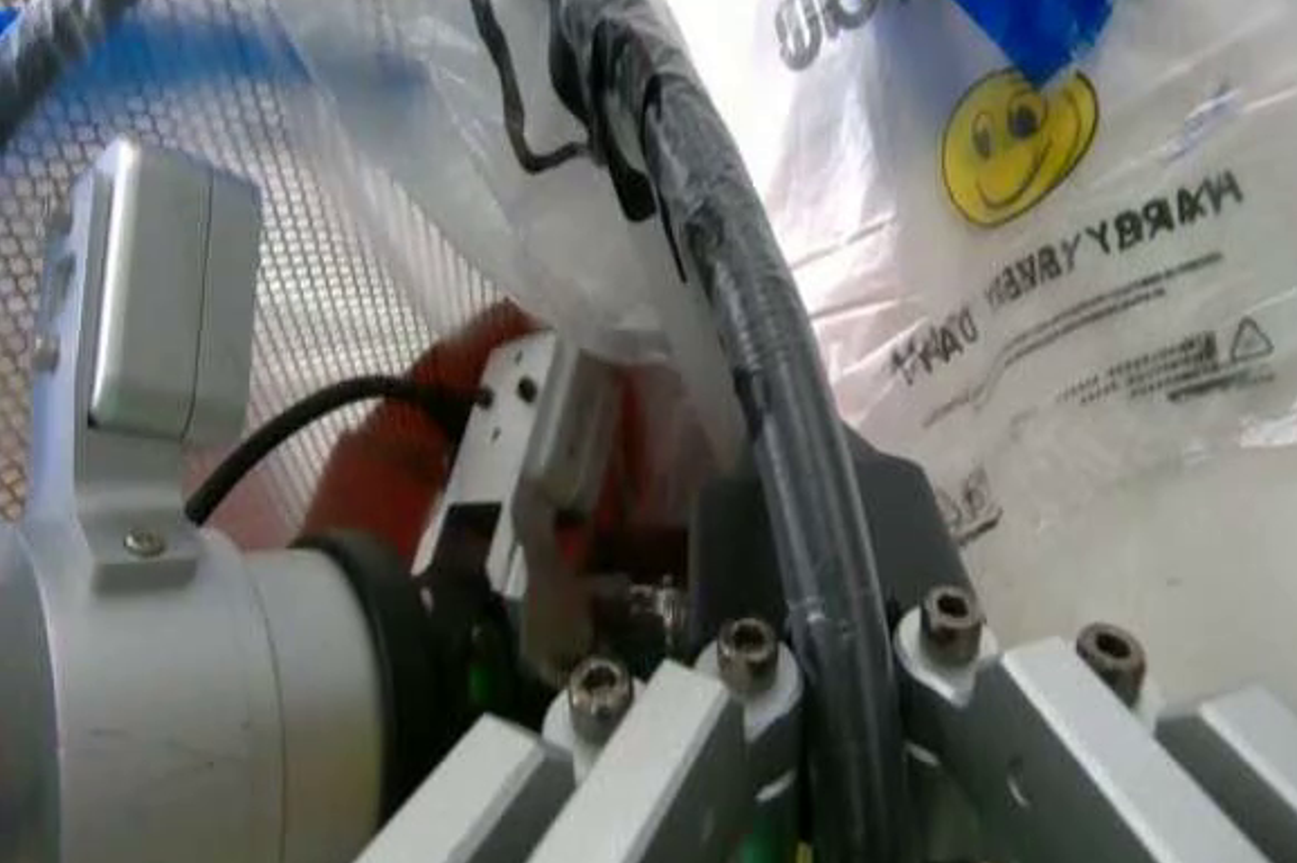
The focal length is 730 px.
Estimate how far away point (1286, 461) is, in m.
0.391
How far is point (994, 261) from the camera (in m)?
0.390
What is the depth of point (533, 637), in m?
0.194
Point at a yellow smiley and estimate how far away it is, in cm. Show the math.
Position in the image: (1014, 140)
Opposite edges: (953, 198), (1079, 72)
Size in the image = √((1079 - 953)² + (198 - 72)²) = 178 px
True size ≈ 9.1 cm
Depth = focal length · true size / size in the image = 730 · 9.1 / 178 = 37.3 cm
